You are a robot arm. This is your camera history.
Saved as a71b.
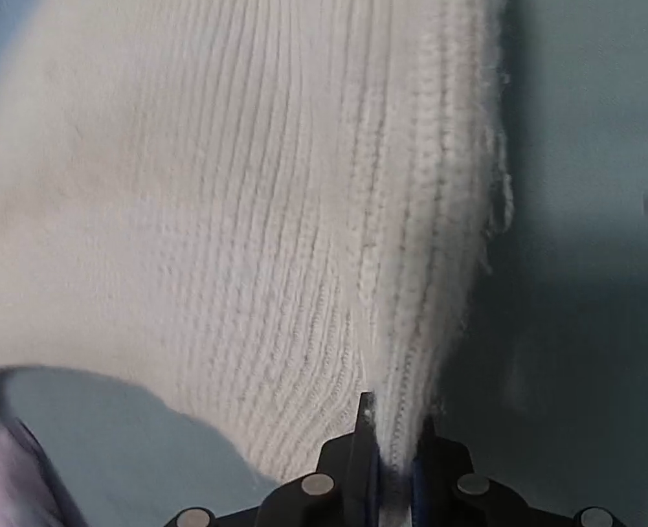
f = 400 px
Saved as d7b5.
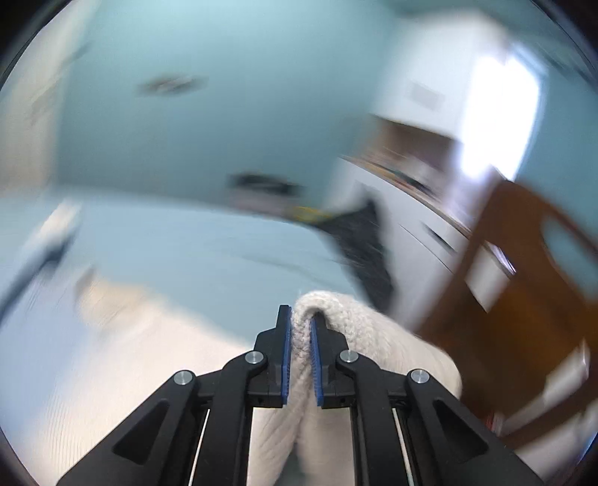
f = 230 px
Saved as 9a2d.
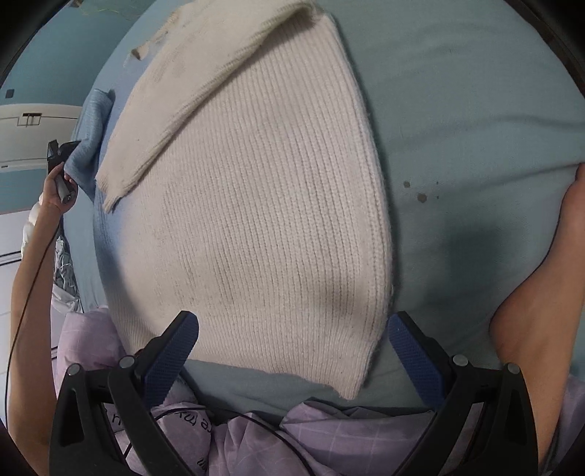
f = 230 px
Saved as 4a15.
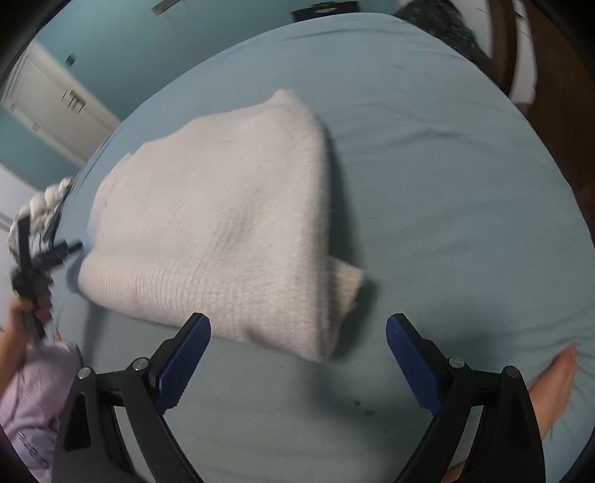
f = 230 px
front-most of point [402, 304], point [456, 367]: Point [456, 367].
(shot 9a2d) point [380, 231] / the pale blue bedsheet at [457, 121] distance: 0.112 m.
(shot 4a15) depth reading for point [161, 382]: 0.063 m.
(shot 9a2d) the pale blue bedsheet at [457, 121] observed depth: 0.114 m.
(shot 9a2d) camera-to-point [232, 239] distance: 0.205 m.
